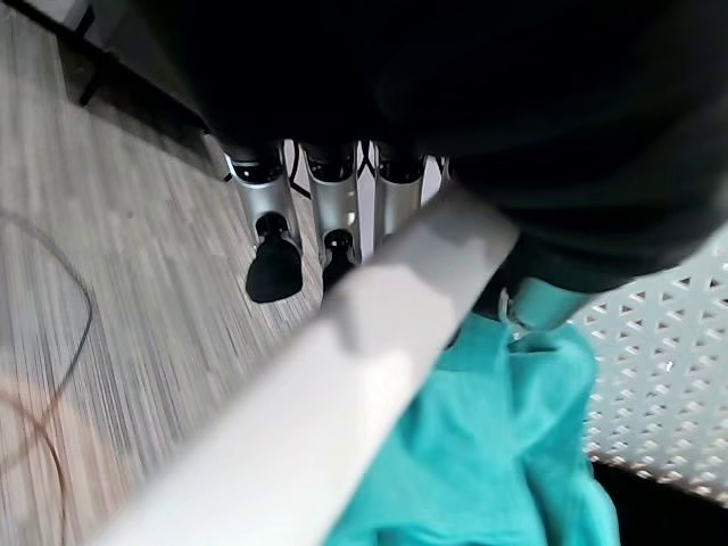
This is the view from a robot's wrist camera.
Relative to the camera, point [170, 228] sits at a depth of 1057 millimetres.
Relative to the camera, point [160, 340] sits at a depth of 832 millimetres.
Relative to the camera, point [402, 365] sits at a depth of 68 millimetres.
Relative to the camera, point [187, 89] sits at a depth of 72 millimetres.
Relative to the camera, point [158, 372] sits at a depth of 785 millimetres.
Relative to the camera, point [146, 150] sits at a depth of 1155 millimetres.
